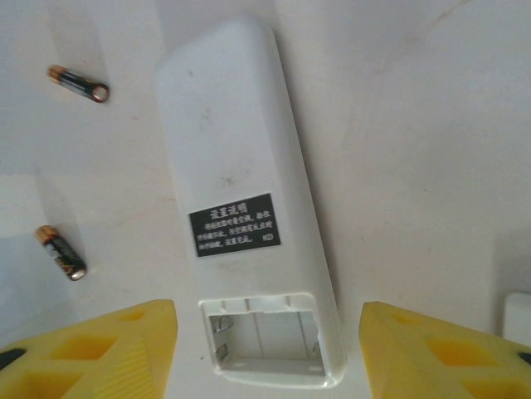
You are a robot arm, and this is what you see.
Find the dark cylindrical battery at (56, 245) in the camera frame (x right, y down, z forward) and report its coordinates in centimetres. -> (-12.5, 2.8, 19.4)
